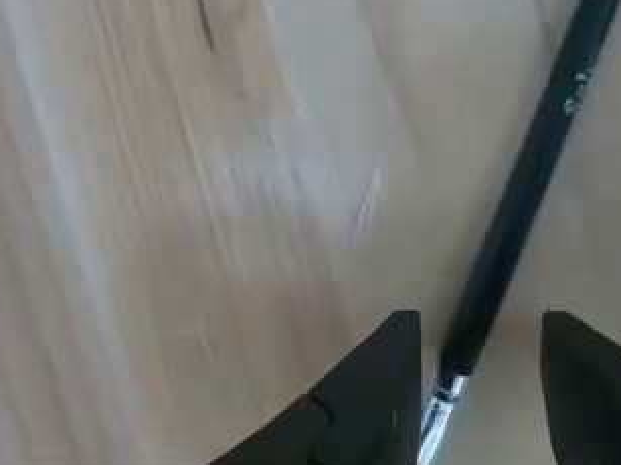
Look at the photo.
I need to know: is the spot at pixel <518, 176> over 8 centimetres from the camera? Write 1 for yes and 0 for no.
1

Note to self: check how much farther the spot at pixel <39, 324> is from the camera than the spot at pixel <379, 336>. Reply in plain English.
It's 3.3 centimetres farther away.

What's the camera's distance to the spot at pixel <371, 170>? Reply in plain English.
I'd estimate 11.0 centimetres.

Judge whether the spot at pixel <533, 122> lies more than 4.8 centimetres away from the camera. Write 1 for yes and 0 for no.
1

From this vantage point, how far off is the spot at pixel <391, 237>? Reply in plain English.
It's 11.1 centimetres away.

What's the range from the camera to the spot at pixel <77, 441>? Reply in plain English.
The depth is 12.9 centimetres.

